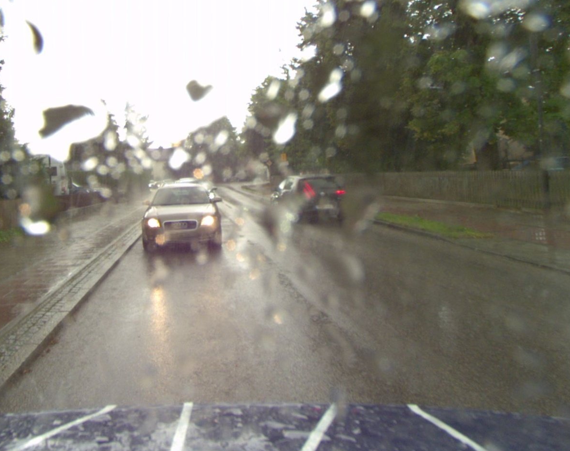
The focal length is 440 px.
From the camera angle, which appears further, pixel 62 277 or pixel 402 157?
pixel 402 157

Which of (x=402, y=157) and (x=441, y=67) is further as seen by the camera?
(x=402, y=157)

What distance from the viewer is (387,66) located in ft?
53.7

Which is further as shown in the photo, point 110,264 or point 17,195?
point 17,195

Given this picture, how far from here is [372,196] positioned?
71.8 ft

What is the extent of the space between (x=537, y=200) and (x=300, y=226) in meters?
5.80

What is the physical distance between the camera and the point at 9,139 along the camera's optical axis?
35.2 ft

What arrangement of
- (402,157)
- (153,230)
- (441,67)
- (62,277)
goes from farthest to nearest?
1. (402,157)
2. (441,67)
3. (153,230)
4. (62,277)

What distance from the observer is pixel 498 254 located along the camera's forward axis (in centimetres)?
903

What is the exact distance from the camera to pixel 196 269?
8087mm

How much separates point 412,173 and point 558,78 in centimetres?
679

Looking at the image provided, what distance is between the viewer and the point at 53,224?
47.0 feet

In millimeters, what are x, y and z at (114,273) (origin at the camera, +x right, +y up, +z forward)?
(-3038, -871, 7415)

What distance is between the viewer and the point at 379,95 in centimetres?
1943

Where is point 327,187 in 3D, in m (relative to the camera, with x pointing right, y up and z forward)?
(1.00, 1.04, 12.08)

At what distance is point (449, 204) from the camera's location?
632 inches

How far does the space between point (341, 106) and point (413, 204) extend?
19.5 feet

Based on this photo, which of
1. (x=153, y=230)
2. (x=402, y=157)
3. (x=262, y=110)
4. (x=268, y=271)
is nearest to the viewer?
(x=268, y=271)

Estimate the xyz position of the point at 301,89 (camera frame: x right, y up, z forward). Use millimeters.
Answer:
(715, 7509, 24313)

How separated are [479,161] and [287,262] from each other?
11525 millimetres

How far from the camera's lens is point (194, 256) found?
29.4 feet

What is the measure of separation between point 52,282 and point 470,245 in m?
7.93

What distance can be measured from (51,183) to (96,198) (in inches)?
293
